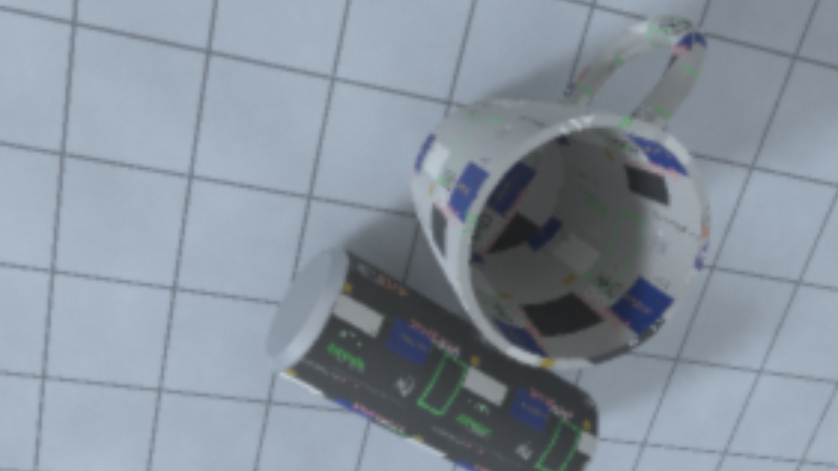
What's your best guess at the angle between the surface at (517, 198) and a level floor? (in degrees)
0
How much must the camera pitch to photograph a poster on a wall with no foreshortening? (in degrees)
68
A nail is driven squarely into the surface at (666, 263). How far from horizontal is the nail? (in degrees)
3
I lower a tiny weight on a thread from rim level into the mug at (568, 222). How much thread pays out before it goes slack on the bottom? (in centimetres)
9
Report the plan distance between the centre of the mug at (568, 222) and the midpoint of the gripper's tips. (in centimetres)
8
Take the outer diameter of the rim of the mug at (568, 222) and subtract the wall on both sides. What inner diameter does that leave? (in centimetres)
7
